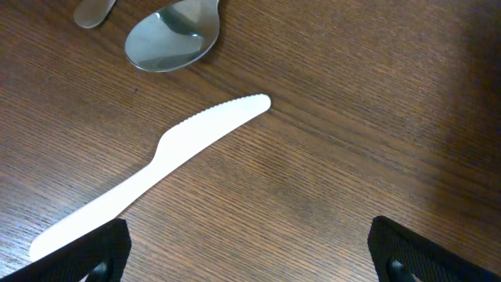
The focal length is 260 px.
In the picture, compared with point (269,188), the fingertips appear lower.
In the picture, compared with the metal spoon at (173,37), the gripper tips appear lower.
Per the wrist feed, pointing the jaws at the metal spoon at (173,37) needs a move up.
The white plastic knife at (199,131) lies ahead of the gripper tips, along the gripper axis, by 7.6 centimetres.
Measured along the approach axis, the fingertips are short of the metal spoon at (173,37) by 9.1 centimetres.
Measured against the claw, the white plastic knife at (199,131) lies left.
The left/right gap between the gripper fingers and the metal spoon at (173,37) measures 4.6 centimetres to the left.
